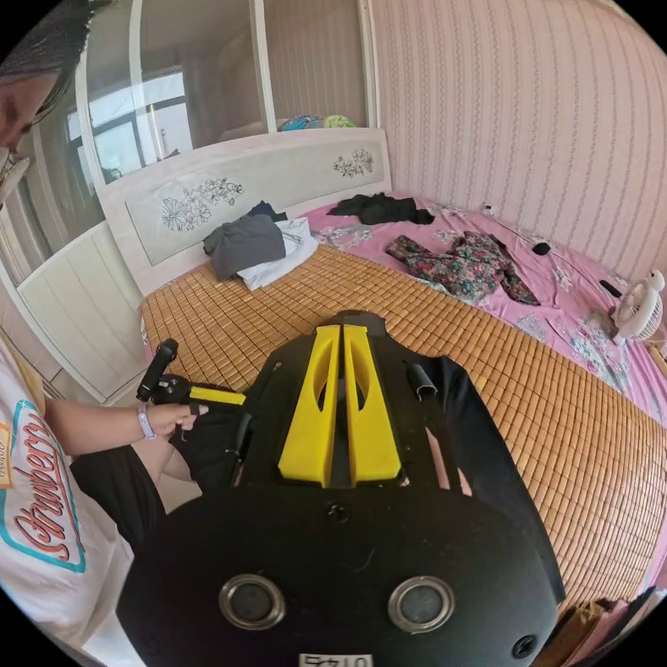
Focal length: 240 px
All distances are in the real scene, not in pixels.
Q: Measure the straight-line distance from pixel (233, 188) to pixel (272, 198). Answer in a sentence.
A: distance from pixel (233, 188) to pixel (272, 198) is roughly 0.249 meters
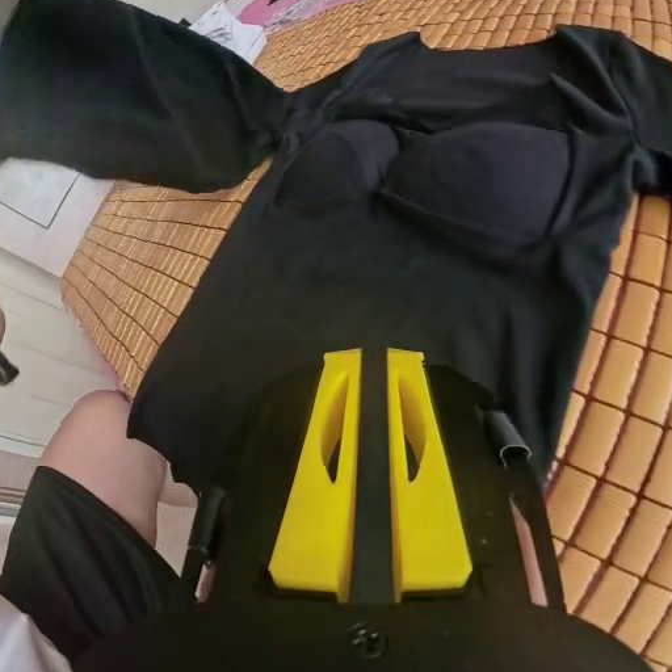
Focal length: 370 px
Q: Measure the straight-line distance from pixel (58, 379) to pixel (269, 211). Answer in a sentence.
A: distance from pixel (58, 379) to pixel (269, 211) is roughly 1.376 meters
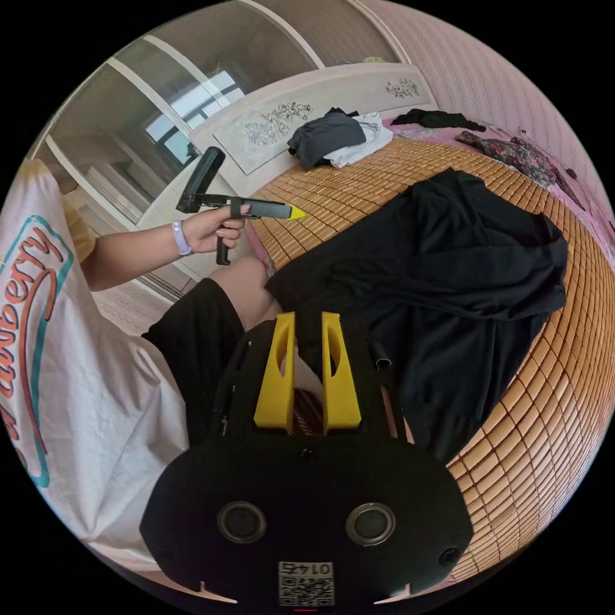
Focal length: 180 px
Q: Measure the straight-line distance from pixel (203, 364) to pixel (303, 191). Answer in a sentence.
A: distance from pixel (203, 364) to pixel (303, 191) is roughly 0.693 meters
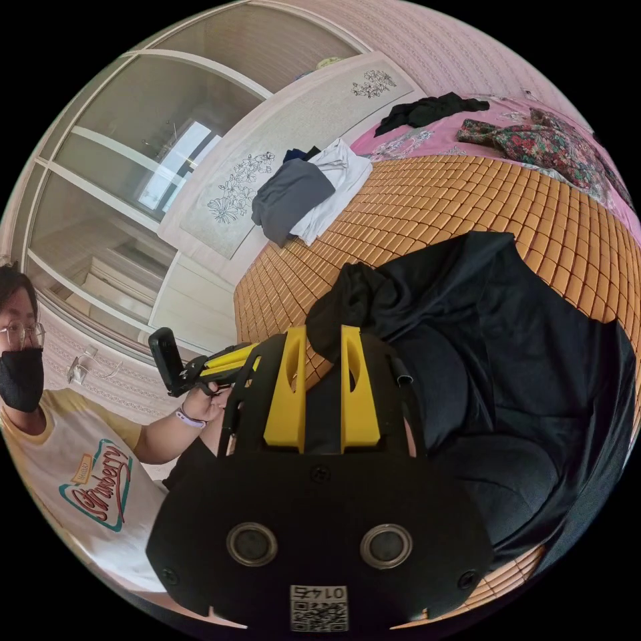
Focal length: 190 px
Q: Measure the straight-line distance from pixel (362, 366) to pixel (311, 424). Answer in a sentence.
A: distance from pixel (362, 366) to pixel (311, 424) is roughly 0.248 meters
